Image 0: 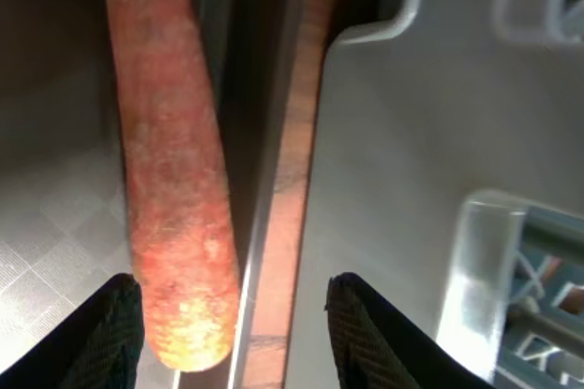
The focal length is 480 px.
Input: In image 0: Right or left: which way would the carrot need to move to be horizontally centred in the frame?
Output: right
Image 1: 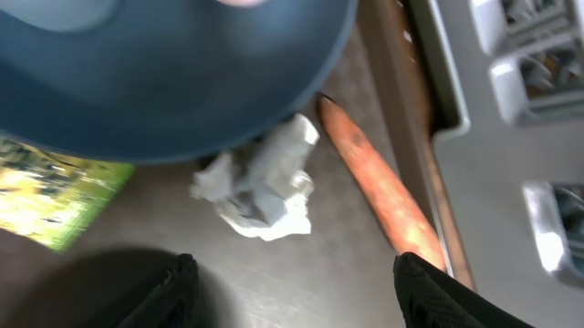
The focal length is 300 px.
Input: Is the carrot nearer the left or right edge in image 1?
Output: right
